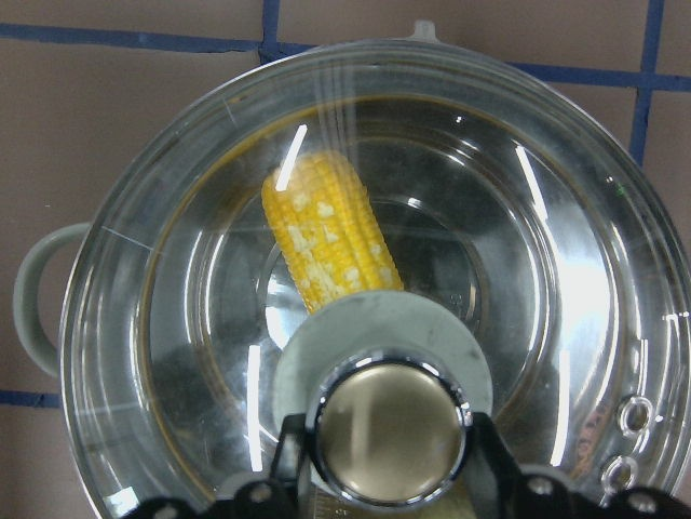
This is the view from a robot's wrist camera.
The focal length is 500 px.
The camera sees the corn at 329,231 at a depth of 227 mm.
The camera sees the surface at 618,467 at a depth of 208 mm.
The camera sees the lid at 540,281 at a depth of 251 mm.
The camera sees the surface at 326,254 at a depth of 228 mm.
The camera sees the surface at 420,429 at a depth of 133 mm.
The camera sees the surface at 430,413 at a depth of 134 mm.
